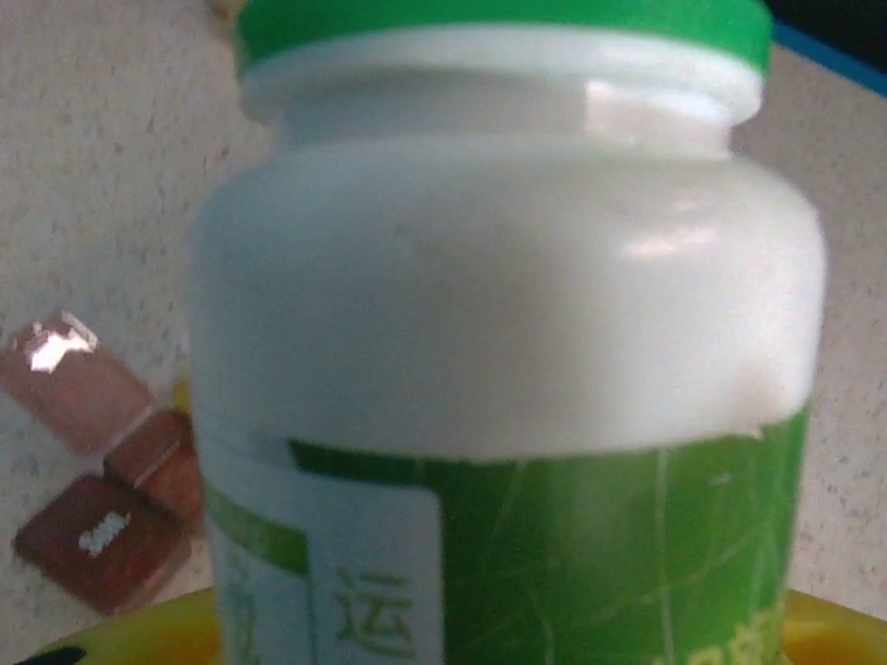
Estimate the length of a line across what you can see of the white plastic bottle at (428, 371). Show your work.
Real size: about 5.3 cm
Endpoints: (193, 371), (812, 371)
Size in the image = 812 - 193 = 619 px
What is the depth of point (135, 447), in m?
0.187
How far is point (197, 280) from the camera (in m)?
0.049
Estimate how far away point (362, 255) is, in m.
0.042
